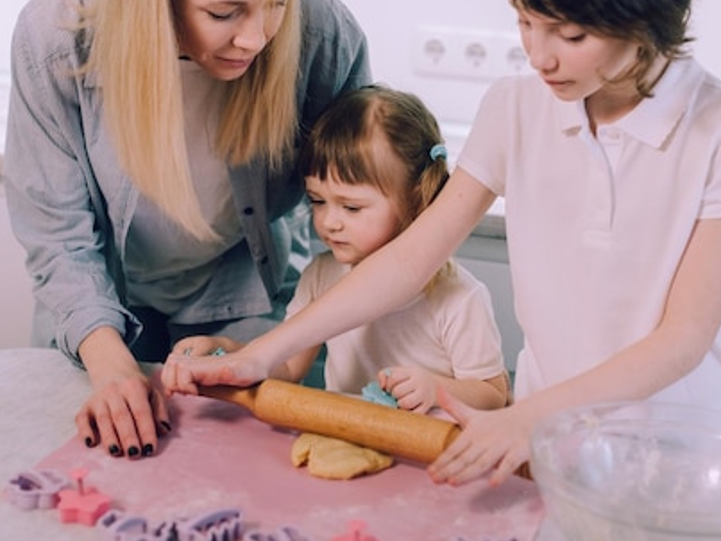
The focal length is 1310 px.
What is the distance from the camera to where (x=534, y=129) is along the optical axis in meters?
1.34

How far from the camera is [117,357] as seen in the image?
53.7 inches

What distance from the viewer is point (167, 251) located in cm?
167

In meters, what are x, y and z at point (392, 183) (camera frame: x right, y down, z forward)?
(0.04, -0.10, 1.52)

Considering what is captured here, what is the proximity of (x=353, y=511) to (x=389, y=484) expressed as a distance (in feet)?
0.22

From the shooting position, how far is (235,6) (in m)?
1.37

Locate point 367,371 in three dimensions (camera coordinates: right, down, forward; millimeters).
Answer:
(8, 120, 1565)

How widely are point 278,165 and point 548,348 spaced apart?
1.39 feet

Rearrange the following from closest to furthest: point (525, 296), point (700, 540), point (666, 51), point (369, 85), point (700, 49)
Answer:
point (700, 540) → point (666, 51) → point (525, 296) → point (369, 85) → point (700, 49)

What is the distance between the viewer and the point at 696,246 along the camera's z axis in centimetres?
122

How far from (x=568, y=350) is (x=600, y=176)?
7.8 inches

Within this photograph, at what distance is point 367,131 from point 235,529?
0.60m

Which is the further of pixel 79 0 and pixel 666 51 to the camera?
pixel 79 0

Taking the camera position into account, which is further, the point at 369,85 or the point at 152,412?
the point at 369,85

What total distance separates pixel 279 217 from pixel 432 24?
0.70m

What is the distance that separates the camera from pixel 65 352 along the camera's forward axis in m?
1.43

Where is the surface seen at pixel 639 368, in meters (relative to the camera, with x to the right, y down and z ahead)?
(0.25, 0.09, 1.19)

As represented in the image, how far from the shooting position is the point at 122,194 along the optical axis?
159 cm

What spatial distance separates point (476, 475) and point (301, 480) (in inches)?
6.3

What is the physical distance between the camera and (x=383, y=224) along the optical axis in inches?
60.5

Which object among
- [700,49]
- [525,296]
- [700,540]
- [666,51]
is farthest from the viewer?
[700,49]

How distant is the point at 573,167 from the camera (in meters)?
1.31

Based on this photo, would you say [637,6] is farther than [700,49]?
No
